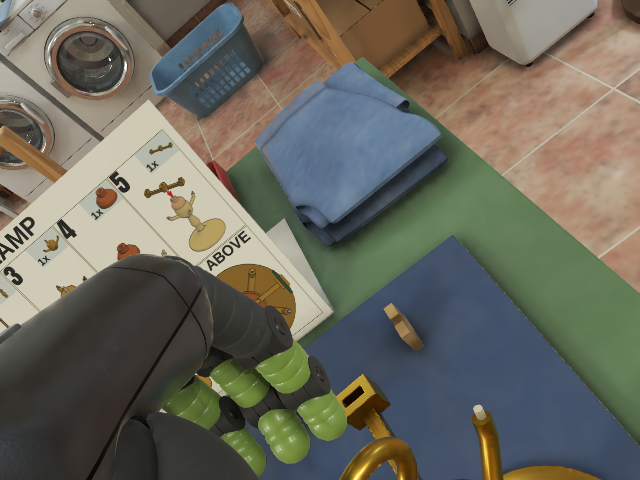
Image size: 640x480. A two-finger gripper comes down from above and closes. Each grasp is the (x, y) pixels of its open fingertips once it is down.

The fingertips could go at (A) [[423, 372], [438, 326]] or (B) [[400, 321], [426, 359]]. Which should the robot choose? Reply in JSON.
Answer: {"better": "B", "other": "slips"}

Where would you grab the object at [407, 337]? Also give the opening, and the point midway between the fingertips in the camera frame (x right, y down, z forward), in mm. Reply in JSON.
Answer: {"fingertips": [[399, 349], [427, 329]], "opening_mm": 33, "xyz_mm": [90, 96, 531]}

